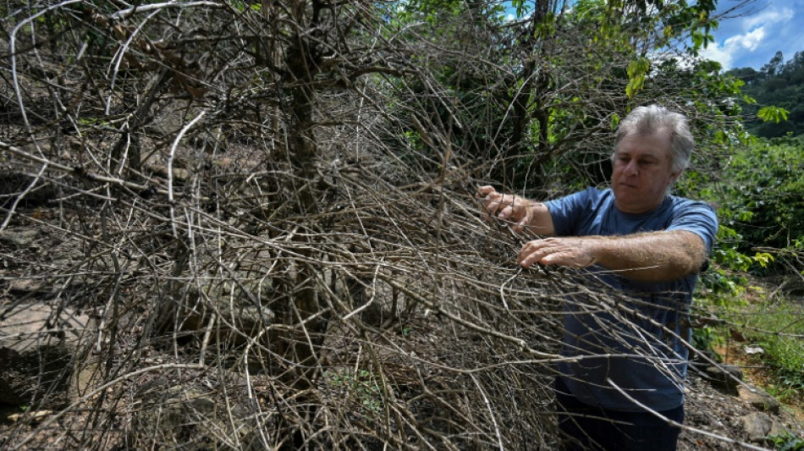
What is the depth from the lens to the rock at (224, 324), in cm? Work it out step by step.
Edges: (153, 317), (273, 314)
Actual span across the line of sight ≈ 34.0 cm
Span in pixels = sqrt((273 - 153)^2 + (317 - 314)^2) = 120 px
Focal length ≈ 520 px
Distance = focal length * actual span / span in pixels = 520 * 34.0 / 120 = 147.3 cm
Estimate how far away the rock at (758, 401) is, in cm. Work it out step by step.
Edges: (737, 387), (779, 411)
Actual span across the line of sight ≈ 43.4 cm
Span in pixels = sqrt((779 - 737)^2 + (411 - 387)^2) = 48 px
Distance = focal length * actual span / span in pixels = 520 * 43.4 / 48 = 470.2 cm
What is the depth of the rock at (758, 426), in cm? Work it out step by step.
Edges: (741, 425), (772, 425)
Actual span across the line of sight ≈ 24.0 cm
Span in pixels = 772 - 741 = 31 px
Distance = focal length * actual span / span in pixels = 520 * 24.0 / 31 = 402.6 cm
